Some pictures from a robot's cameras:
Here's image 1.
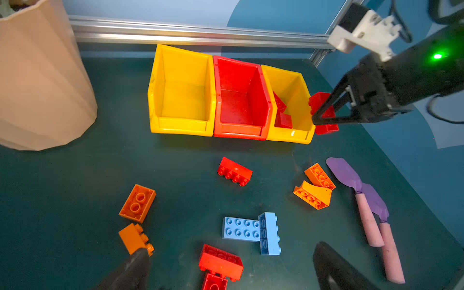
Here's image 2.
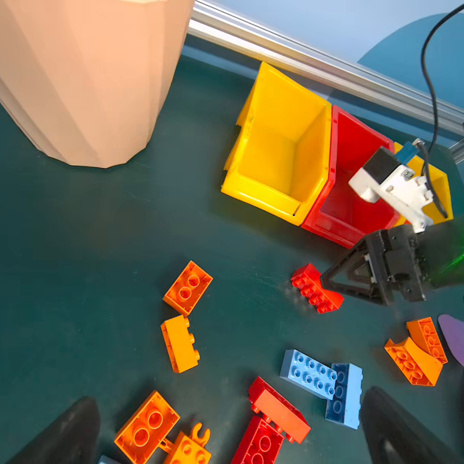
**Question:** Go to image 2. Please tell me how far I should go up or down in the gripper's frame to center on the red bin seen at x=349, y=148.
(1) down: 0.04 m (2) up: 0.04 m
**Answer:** (2) up: 0.04 m

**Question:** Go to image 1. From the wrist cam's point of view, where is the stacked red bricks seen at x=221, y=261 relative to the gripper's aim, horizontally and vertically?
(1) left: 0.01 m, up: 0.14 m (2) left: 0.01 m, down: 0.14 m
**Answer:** (2) left: 0.01 m, down: 0.14 m

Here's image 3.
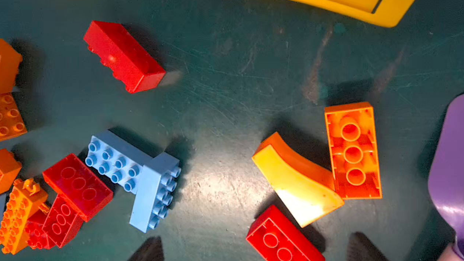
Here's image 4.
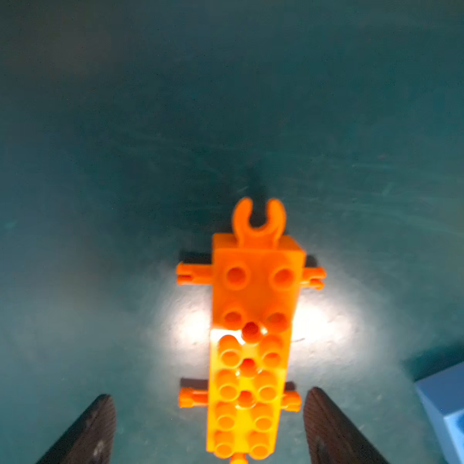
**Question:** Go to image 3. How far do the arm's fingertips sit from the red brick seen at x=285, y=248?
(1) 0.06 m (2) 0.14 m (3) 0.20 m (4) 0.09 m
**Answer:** (2) 0.14 m

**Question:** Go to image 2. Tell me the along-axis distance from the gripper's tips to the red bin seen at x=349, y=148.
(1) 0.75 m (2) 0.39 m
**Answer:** (2) 0.39 m

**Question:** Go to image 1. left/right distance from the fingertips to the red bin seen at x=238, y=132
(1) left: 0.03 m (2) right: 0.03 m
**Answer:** (2) right: 0.03 m

